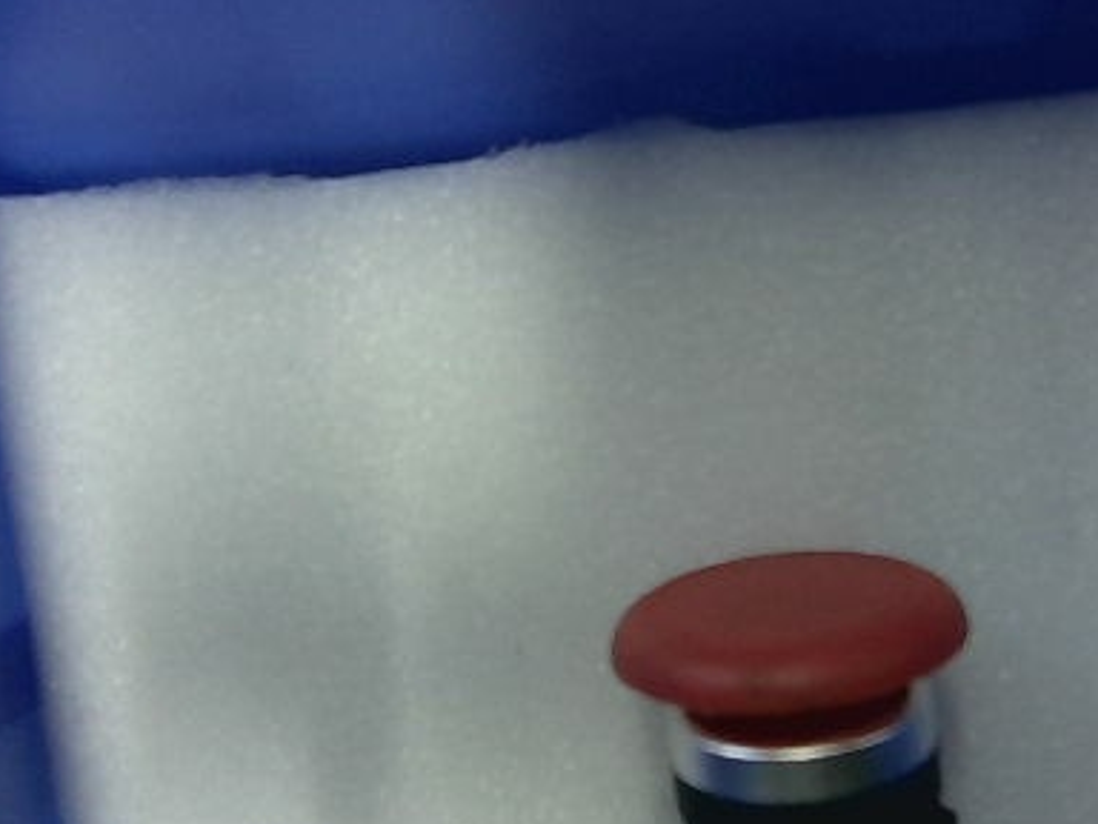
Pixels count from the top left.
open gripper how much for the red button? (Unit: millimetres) 36 mm
